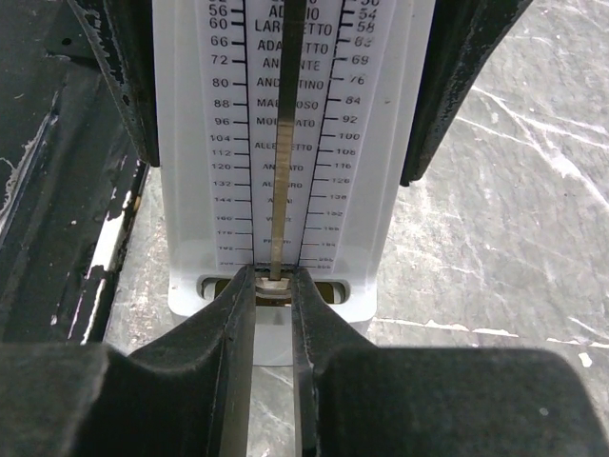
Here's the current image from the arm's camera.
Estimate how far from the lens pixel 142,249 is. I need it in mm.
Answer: 225
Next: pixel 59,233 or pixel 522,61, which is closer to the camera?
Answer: pixel 59,233
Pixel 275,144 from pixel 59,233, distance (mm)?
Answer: 181
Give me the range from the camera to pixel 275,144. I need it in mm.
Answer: 97
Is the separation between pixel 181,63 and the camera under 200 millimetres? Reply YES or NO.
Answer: YES
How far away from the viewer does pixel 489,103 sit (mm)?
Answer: 286
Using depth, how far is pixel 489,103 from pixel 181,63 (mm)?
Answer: 260
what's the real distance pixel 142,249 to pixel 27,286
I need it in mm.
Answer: 61
